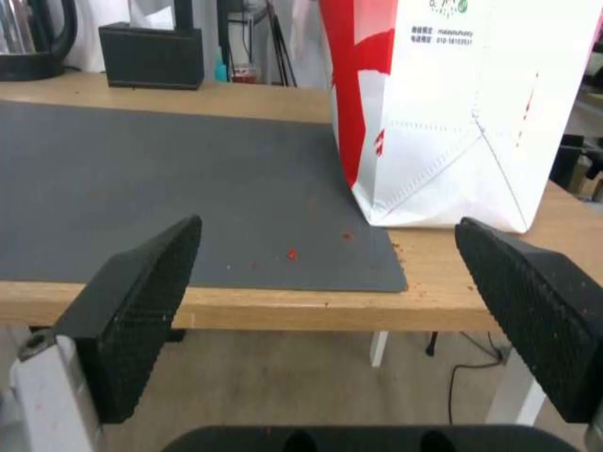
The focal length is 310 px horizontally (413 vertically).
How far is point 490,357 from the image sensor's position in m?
1.39

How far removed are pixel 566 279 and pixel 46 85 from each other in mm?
890

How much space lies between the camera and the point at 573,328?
2.81 inches

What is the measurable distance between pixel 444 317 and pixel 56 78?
2.928 ft

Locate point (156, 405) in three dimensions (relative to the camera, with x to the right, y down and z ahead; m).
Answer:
(-0.477, 0.441, 0.985)

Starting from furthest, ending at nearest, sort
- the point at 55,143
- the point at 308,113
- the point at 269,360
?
the point at 269,360, the point at 308,113, the point at 55,143

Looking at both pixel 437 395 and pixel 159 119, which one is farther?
pixel 437 395

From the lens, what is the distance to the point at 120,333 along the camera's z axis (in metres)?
0.07

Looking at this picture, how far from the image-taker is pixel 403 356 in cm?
133.1

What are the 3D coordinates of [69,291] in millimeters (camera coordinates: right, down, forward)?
(-191, 40, 247)

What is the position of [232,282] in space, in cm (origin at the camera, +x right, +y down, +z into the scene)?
(-6.1, 3.7, 26.5)

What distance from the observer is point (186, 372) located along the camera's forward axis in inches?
43.08

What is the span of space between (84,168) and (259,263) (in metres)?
0.29

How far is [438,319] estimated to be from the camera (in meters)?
0.26

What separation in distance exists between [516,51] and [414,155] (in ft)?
0.36

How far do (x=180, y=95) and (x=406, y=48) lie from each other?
1.861ft

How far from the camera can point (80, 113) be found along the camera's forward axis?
0.55 metres

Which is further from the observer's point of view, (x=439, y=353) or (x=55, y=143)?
(x=439, y=353)

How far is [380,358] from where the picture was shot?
1.28 meters

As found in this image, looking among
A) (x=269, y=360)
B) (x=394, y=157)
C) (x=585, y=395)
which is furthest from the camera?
(x=269, y=360)

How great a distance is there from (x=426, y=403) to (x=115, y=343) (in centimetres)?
132.3

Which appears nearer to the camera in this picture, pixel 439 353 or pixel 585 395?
pixel 585 395

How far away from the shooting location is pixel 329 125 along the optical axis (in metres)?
0.61
